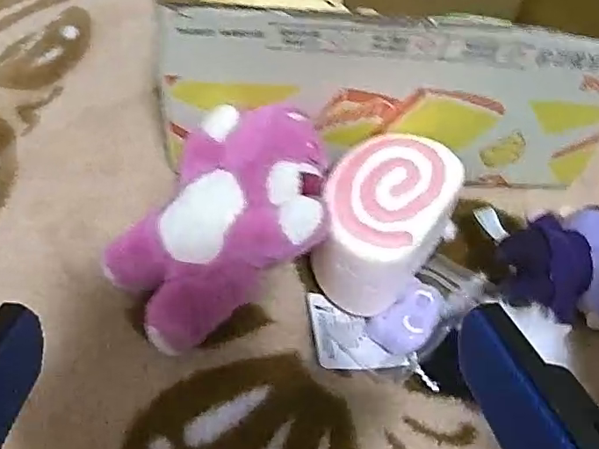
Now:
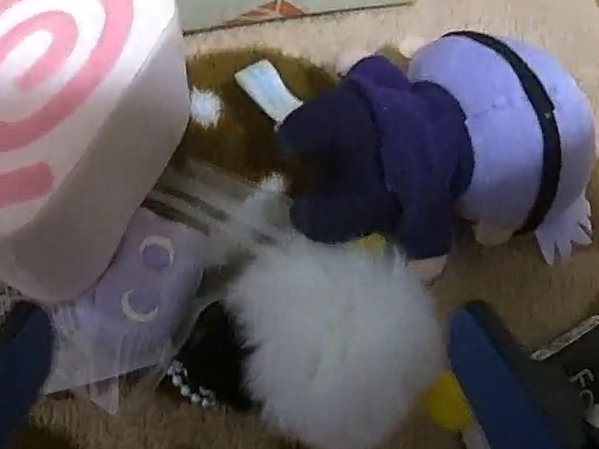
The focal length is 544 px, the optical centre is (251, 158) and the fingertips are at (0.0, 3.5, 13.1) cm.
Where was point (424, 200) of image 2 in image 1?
[566, 293]
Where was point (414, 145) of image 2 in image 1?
[566, 262]
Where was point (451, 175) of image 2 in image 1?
[579, 282]
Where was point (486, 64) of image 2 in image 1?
out of view
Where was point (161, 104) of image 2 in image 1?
[444, 220]
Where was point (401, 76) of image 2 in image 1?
[560, 226]
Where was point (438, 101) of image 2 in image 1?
[579, 242]
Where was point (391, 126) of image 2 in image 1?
[556, 250]
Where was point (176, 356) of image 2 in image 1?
[418, 362]
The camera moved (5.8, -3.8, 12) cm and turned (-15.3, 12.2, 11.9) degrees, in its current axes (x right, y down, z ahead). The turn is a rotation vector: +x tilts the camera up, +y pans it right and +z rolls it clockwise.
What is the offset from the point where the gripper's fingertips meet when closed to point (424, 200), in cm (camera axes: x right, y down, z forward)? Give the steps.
Same point in image 1: (566, 293)
Lens distortion: too large to triangulate
Depth by eye ≈ 13.1 cm
Right of the camera ≈ 4.3 cm
Down from the camera ≈ 1.1 cm
From the fingertips = (right, down, depth) - fingertips = (4.3, 1.1, 13.1) - (0.0, 3.5, 13.1) = (4.3, -2.4, 0.0) cm
Between the fingers? no
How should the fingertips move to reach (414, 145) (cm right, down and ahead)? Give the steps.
Same point in image 1: (566, 262)
Lens distortion: too large to triangulate
Depth by eye ≈ 13.0 cm
Right of the camera = (x - centre x) * depth / focal length = (414 - 251) * 13.0 / 544 = 3.9 cm
Down from the camera = (y - centre y) * depth / focal length = (145 - 158) * 13.0 / 544 = -0.3 cm
From the fingertips = (right, down, depth) - fingertips = (3.9, -0.3, 13.0) - (0.0, 3.5, 13.1) = (3.9, -3.8, -0.1) cm
Between the fingers? no
